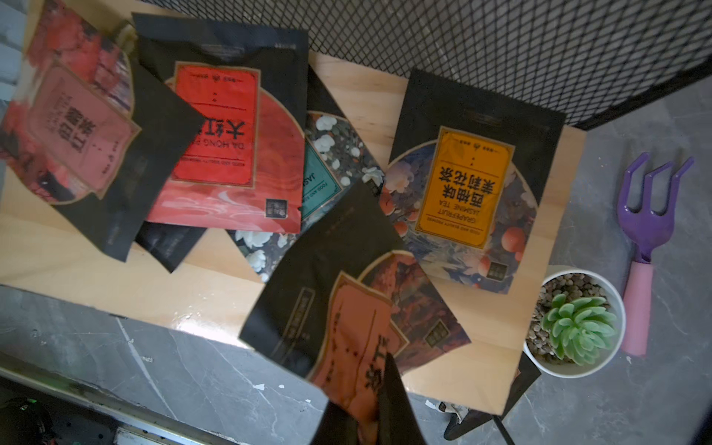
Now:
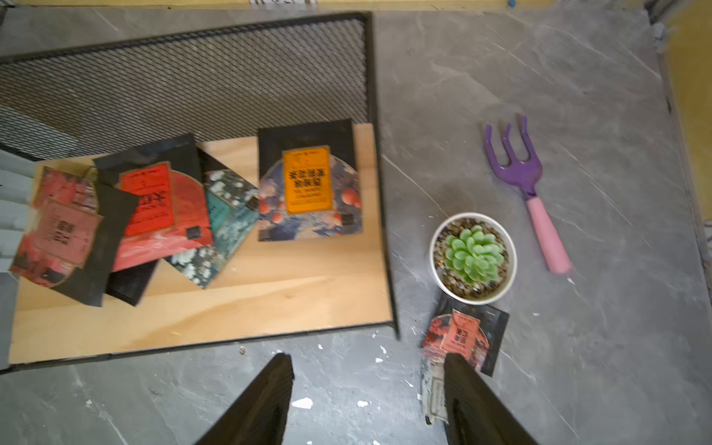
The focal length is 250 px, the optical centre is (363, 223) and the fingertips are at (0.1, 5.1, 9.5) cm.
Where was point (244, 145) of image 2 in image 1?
[379, 87]
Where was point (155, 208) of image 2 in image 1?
[227, 148]
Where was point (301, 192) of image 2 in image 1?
[449, 206]
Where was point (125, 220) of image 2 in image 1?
[177, 151]
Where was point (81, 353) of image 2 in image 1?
[89, 303]
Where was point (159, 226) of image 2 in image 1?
[227, 179]
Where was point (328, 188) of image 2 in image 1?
[489, 217]
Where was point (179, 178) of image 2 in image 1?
[271, 109]
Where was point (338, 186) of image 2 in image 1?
[503, 218]
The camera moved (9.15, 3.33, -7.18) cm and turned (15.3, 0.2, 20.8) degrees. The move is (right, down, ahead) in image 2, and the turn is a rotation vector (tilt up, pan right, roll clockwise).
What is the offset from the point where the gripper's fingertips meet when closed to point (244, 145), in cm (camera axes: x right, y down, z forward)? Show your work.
Match in image 1: (379, 87)
Lens distortion: small
Corrected for the turn = (379, 87) rotated by (-15.3, -0.2, -20.8) degrees = (343, 166)
Shift in x = 343 − 244 = 99 px
Pixels from centre = 343 − 363 = -20 px
Depth = (focal length × move right − pixels from centre × move ahead) / shift = (250 × 9.15 − (-20) × (-7.18)) / 99 = (2287.5 − 143.6) / 99 = 2143.9 / 99 = 21.7 cm
Right of the camera ≈ -10.4 cm
Down from the camera ≈ -6.3 cm
Offset = (right, down, depth) − fingertips = (-10.4, -6.3, 21.7) − (0.1, 5.1, 9.5) = (-10.5, -11.4, 12.2) cm
Between the fingers? no
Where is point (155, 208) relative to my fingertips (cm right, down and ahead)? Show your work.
Match in image 1: (227, 148)
Lens distortion: small
Corrected for the turn = (227, 148) rotated by (-15.3, -0.2, -20.8) degrees = (223, 267)
Shift in x = 223 − 155 = 68 px
Pixels from centre = 223 − 363 = -140 px
Depth = (focal length × move right − pixels from centre × move ahead) / shift = (250 × 9.15 − (-140) × (-7.18)) / 68 = (2287.5 − 1005.2) / 68 = 1282.3 / 68 = 18.9 cm
Right of the camera = (x − centre x) × depth / focal length = (155 − 363) × 18.9 / 250 = -15.7 cm
Down from the camera = (y − centre y) × depth / focal length = (208 − 223) × 18.9 / 250 = -1.1 cm
Offset = (right, down, depth) − fingertips = (-15.7, -1.1, 18.9) − (0.1, 5.1, 9.5) = (-15.8, -6.2, 9.4) cm
Between the fingers? no
